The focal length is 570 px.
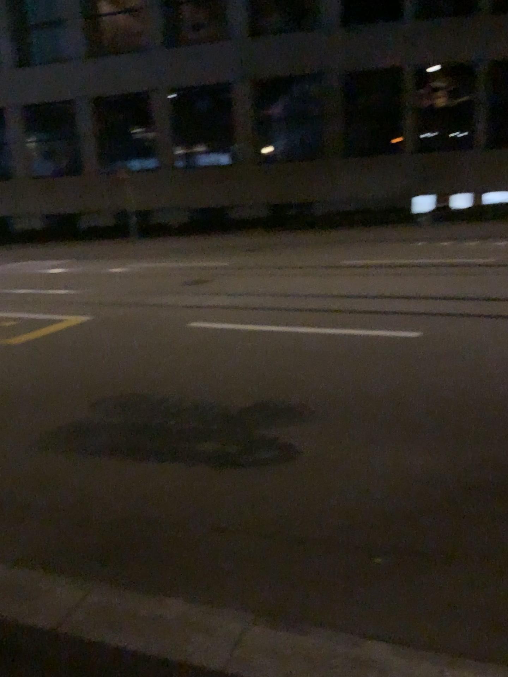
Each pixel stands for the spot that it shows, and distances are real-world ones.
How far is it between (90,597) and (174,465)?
131 centimetres

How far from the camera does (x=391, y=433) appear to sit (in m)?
3.89

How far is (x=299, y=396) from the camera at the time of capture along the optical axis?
4680 millimetres

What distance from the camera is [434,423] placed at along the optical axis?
3.99 m

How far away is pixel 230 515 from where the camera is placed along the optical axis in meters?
3.09

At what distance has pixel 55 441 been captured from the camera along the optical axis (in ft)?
13.7

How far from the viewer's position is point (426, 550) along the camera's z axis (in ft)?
8.81

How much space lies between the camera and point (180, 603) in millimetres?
2379

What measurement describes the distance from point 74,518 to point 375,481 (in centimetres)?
173

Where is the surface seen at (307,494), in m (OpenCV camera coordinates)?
(0.31, 0.93, 3.24)

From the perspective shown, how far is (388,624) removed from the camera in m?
2.24

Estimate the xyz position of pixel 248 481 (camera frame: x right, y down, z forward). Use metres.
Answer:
(-0.03, 0.91, 3.43)

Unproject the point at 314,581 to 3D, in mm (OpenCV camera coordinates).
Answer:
(275, 1114, 2525)

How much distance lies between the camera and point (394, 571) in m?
2.56

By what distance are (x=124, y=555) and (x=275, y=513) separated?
2.66 ft

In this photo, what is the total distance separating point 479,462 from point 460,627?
135cm

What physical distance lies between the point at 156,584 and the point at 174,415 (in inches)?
79.3
